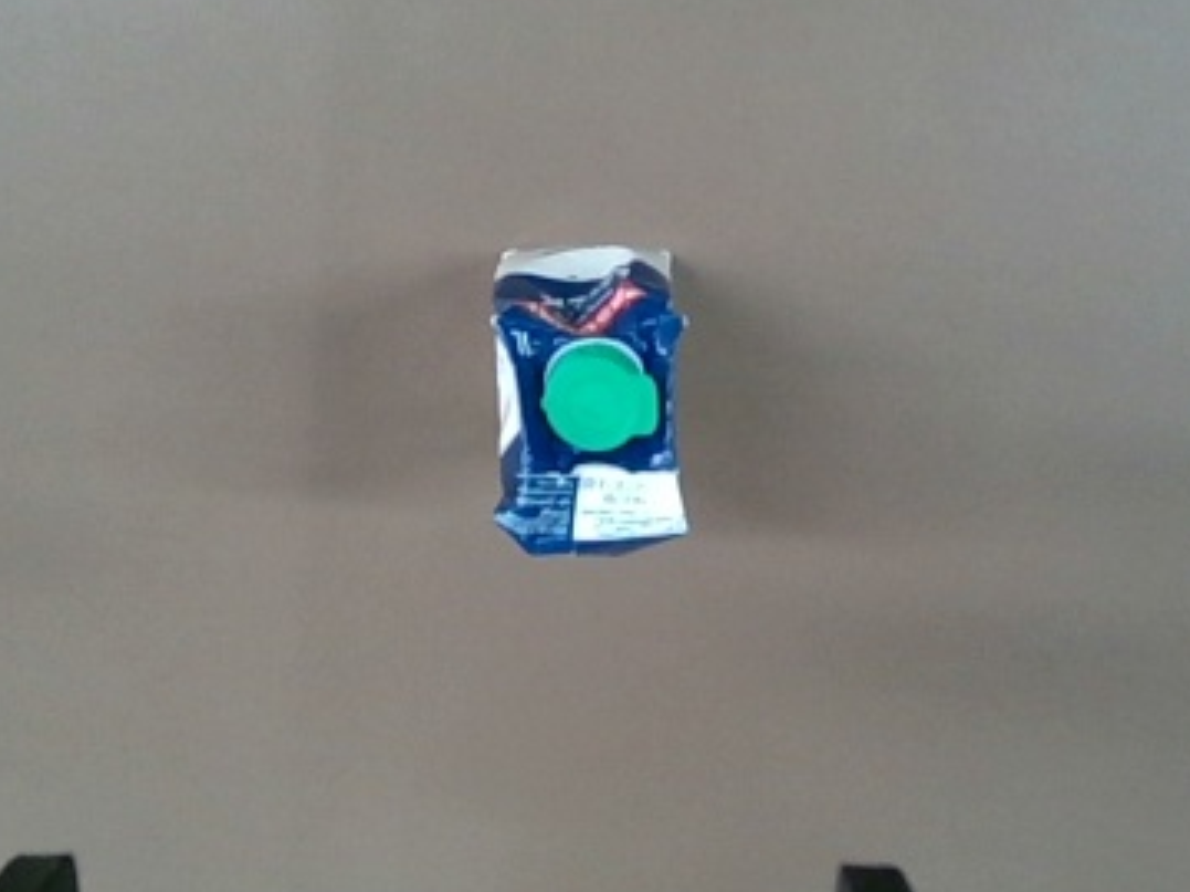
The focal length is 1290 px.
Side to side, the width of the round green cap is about 3.4 centimetres.
